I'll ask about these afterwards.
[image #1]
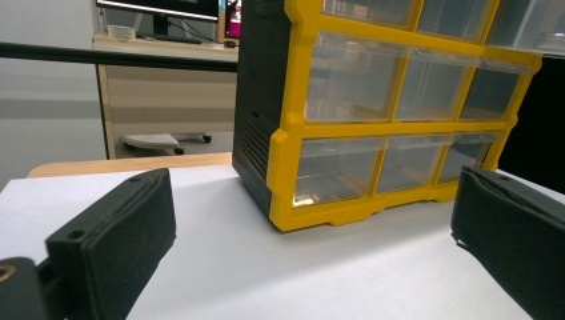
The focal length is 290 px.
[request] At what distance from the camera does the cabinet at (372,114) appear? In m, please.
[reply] 0.308 m
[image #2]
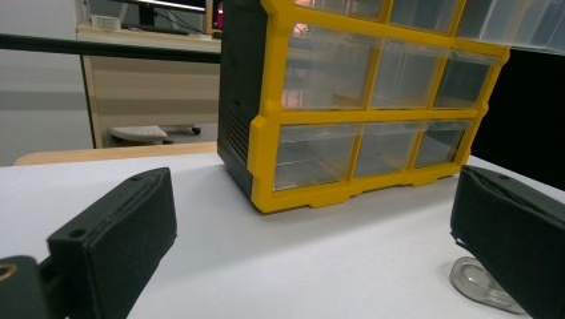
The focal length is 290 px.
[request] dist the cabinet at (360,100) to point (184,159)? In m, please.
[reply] 0.268 m
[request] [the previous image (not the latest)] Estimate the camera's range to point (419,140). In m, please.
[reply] 0.348 m
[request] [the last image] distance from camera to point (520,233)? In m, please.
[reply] 0.068 m
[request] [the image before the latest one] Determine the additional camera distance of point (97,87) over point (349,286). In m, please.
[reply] 1.030 m
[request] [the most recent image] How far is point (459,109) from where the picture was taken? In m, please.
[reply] 0.431 m
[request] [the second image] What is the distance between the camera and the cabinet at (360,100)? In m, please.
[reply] 0.333 m
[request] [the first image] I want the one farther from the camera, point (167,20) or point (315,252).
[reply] Point (167,20)
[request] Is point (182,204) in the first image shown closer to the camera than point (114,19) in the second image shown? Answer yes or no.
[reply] Yes
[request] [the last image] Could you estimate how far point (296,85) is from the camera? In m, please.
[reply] 0.286 m
